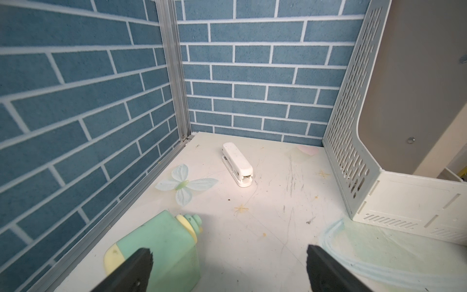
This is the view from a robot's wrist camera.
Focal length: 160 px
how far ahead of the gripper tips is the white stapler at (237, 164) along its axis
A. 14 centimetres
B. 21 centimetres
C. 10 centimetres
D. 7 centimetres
B.
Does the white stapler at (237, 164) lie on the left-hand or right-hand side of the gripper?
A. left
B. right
B.
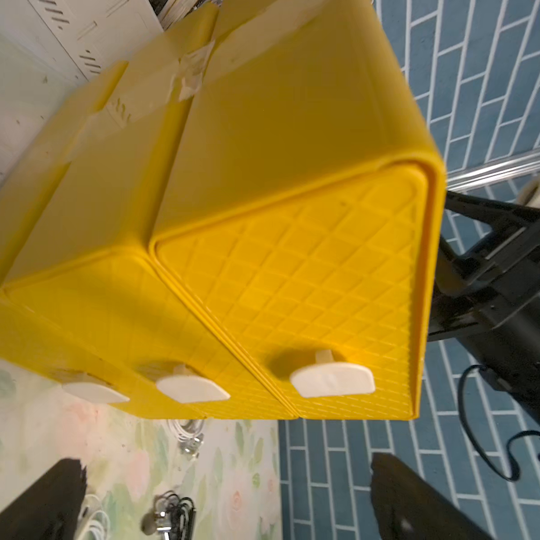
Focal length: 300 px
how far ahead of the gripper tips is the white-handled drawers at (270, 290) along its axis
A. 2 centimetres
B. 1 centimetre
A.
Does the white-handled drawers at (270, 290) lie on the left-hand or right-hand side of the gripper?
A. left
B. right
B.
